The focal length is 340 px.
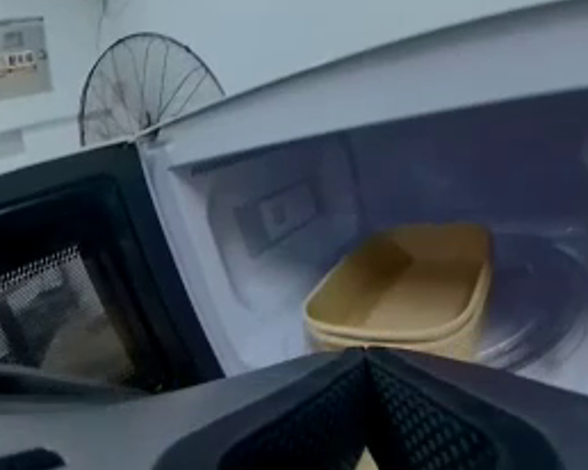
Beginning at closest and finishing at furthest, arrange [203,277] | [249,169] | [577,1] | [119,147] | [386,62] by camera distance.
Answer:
1. [577,1]
2. [386,62]
3. [119,147]
4. [203,277]
5. [249,169]

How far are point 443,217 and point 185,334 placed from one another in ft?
1.063

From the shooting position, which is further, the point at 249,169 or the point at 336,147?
the point at 336,147

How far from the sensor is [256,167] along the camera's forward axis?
0.345 metres

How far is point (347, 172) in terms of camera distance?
1.489ft

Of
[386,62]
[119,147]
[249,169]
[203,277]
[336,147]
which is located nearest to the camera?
[386,62]

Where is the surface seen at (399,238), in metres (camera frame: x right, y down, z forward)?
(0.097, 0.004, 0.307)

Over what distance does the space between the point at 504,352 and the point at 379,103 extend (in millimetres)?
195

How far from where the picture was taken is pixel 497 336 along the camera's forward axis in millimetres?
226

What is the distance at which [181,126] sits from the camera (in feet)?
0.758

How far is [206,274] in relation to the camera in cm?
28.6

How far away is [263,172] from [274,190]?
0.029m

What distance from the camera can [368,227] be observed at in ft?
1.571

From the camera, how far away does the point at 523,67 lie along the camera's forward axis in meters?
0.096

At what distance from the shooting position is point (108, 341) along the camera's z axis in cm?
26.3

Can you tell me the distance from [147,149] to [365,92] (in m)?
0.186

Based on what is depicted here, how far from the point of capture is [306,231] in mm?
420

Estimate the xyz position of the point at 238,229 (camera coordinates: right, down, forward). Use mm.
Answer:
(-55, -5, 346)

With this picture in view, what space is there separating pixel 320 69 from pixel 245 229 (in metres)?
0.224

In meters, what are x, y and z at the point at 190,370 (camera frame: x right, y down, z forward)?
(-0.089, 0.114, 0.288)

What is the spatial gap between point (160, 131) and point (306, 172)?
0.204 meters

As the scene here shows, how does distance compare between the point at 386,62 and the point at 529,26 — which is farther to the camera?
the point at 386,62

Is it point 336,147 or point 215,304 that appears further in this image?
point 336,147
